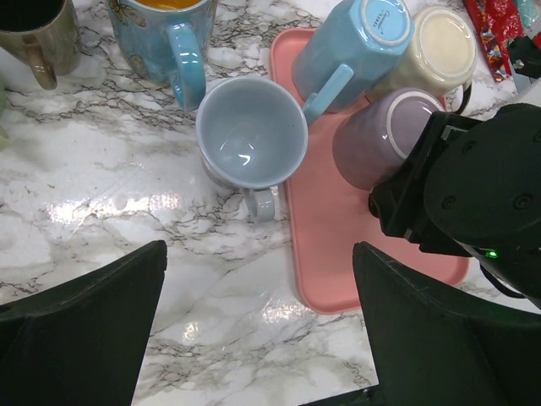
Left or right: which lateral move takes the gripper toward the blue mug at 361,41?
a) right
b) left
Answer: a
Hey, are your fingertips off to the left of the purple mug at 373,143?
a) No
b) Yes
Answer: b
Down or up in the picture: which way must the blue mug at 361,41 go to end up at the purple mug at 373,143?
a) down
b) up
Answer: a
